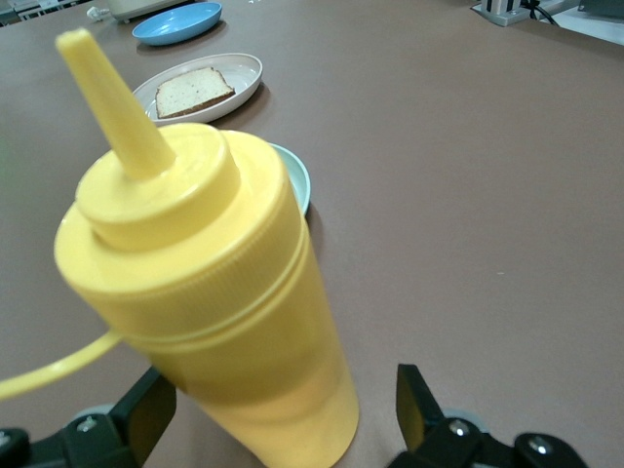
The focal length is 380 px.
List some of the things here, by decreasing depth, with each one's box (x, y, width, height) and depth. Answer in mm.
blue plate: [133, 3, 89, 43], 832 mm
white oval plate: [134, 54, 128, 72], 561 mm
bread slice: [156, 67, 79, 52], 526 mm
blue plate: [270, 143, 41, 71], 343 mm
yellow squeeze bottle: [55, 29, 304, 439], 81 mm

